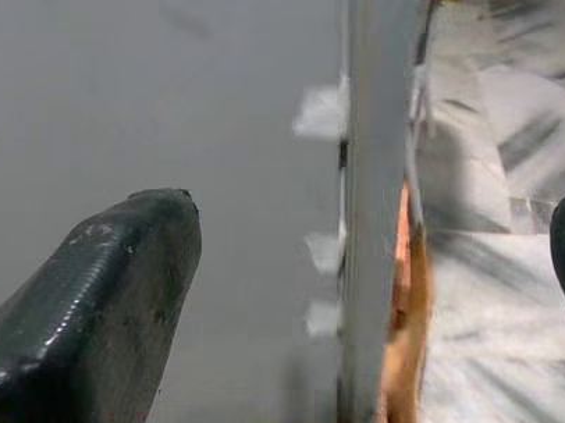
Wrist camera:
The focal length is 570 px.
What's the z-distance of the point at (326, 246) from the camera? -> Roughly 41.2 cm.
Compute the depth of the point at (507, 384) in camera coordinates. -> Roughly 92.2 cm.
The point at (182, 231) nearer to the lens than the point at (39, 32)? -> Yes.
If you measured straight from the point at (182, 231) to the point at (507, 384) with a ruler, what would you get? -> Roughly 95.7 cm.
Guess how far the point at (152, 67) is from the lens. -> Roughly 32.3 cm.
